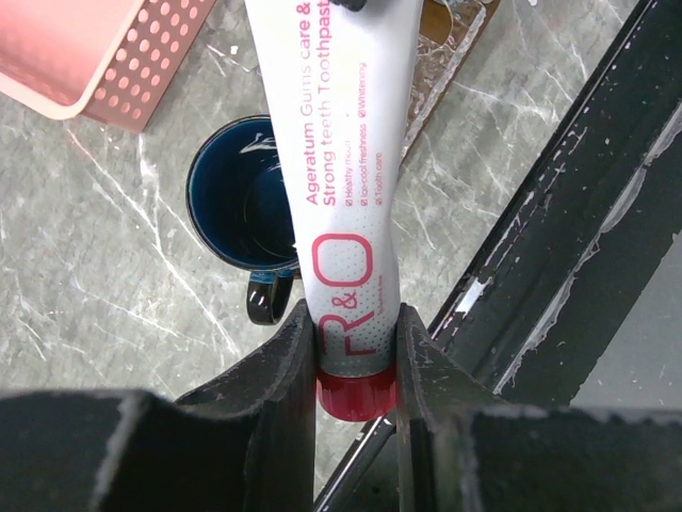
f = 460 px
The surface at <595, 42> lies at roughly 0.349 m from the camera.
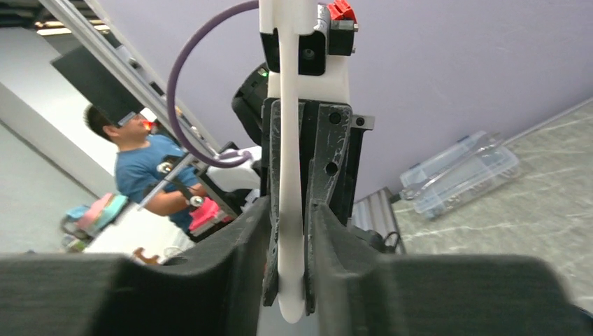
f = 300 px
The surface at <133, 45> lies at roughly 0.645 m from the camera.
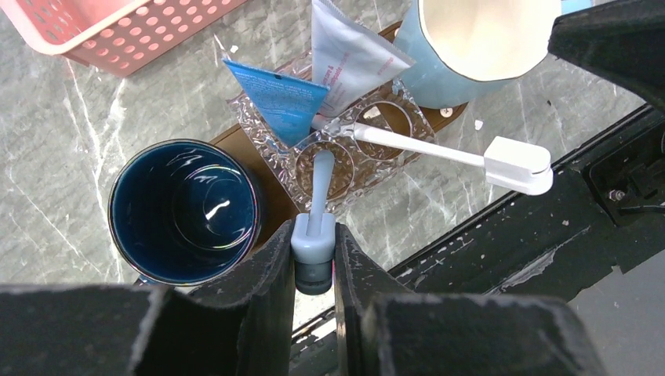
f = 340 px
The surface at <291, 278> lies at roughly 0.105 m from the camera.
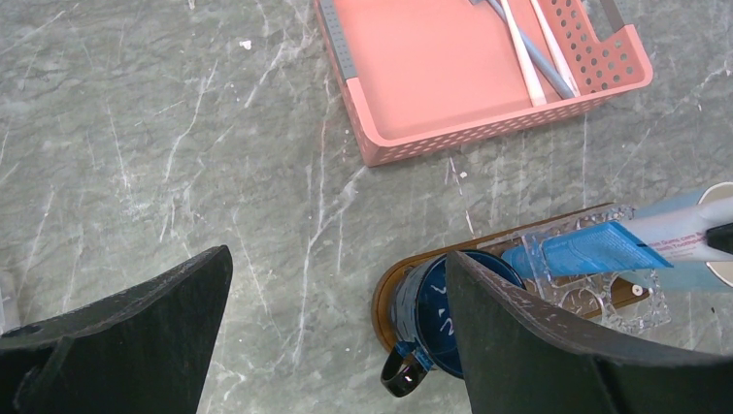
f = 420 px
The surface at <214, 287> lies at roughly 0.129 m from the camera.
